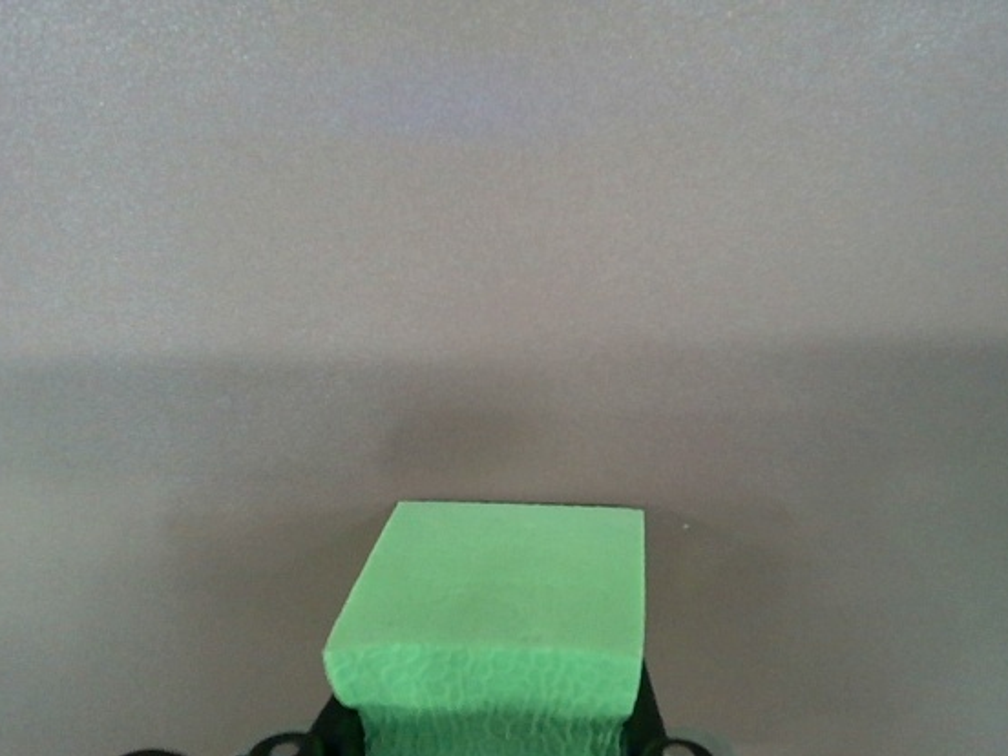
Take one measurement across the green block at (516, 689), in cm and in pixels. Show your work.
Physical size: about 5.6 cm
Endpoints: (333, 689), (636, 689)
Size in pixels = 636 - 333 = 303 px
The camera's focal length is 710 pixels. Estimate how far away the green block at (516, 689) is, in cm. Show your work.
Distance from the camera = focal length * physical size / size in pixels = 710 * 5.6 / 303 = 13.1 cm
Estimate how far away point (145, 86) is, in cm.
14.6
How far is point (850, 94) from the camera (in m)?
0.148
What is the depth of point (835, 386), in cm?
17.0
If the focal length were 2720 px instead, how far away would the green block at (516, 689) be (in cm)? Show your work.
Distance from the camera = focal length * physical size / size in pixels = 2720 * 5.6 / 303 = 50.3 cm
